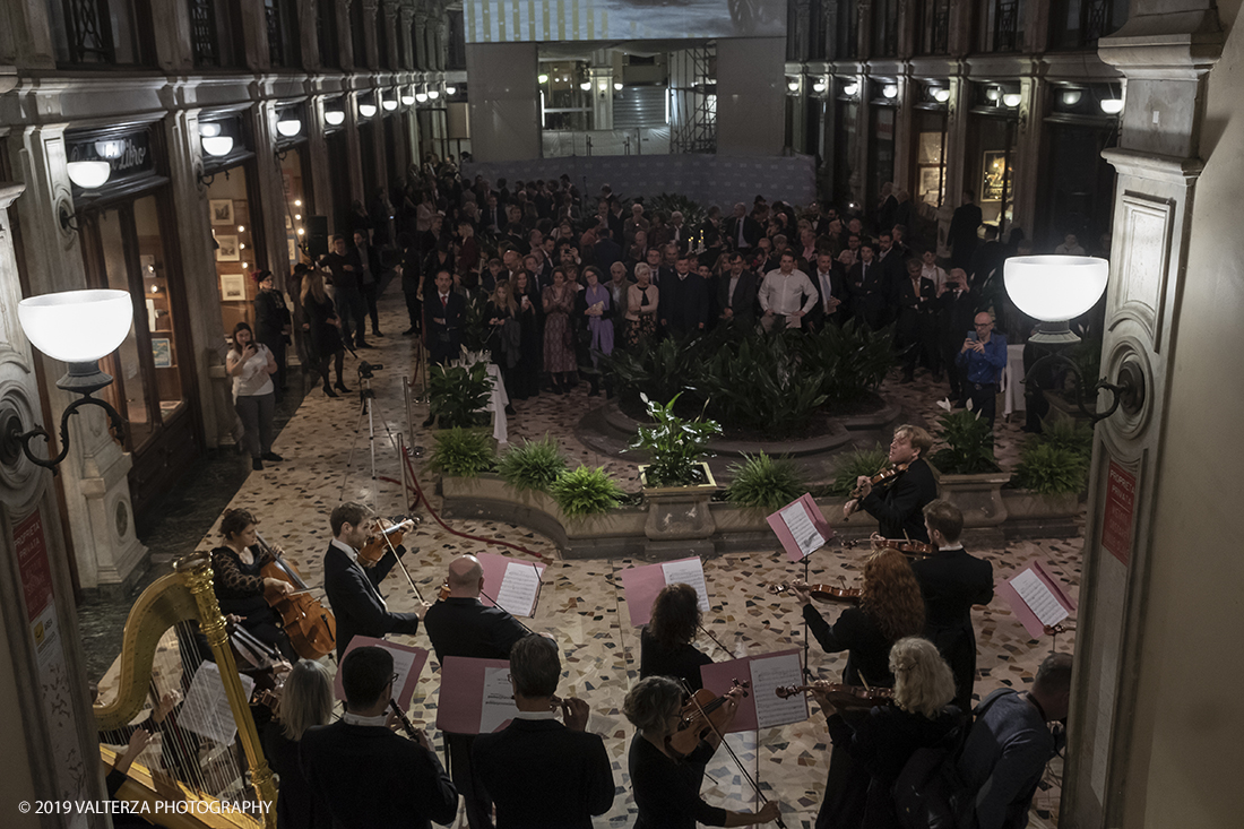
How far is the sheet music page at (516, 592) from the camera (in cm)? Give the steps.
Edges: (526, 563), (513, 614)
True size ≈ 28.9 cm
Apparent size = √((526 - 513)² + (614 - 563)²) = 53 px
Focal length ≈ 1120 px
Depth = focal length · true size / apparent size = 1120 · 28.9 / 53 = 610.7 cm
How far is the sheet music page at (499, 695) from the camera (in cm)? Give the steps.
Edges: (503, 667), (498, 730)
True size ≈ 28.8 cm
Apparent size = √((503 - 498)² + (730 - 667)²) = 63 px
Depth = focal length · true size / apparent size = 1120 · 28.8 / 63 = 512.0 cm
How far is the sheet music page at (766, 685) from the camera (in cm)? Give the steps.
Edges: (773, 653), (784, 724)
True size ≈ 32.7 cm
Apparent size = √((784 - 773)² + (724 - 653)²) = 72 px
Depth = focal length · true size / apparent size = 1120 · 32.7 / 72 = 508.7 cm
